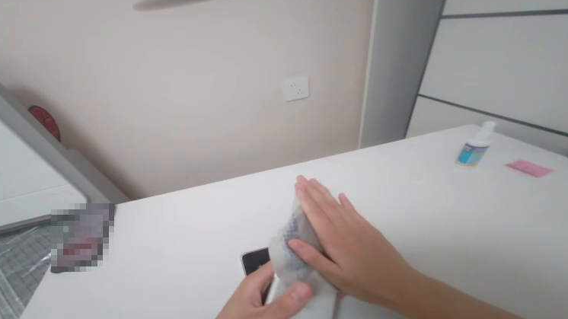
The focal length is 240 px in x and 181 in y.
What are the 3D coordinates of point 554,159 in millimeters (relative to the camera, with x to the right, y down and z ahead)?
(450, 0, 494)

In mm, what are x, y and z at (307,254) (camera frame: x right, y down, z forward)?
(21, 124, 246)

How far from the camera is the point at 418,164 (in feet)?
1.65

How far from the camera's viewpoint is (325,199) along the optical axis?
0.30 meters

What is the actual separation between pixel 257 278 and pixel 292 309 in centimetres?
5.3

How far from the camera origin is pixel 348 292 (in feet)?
0.80

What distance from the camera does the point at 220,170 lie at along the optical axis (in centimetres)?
107.0

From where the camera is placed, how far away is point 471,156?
0.46m

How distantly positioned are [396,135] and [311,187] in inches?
29.06

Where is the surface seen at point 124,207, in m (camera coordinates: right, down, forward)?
(-0.338, 0.135, 0.466)

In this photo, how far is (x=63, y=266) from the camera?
34.7 centimetres

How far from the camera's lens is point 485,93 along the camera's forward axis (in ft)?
2.23

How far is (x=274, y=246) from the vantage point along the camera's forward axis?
0.813ft

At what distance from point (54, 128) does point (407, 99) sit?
108.9 cm

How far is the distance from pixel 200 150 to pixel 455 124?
0.87 metres

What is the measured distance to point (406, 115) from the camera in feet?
2.80
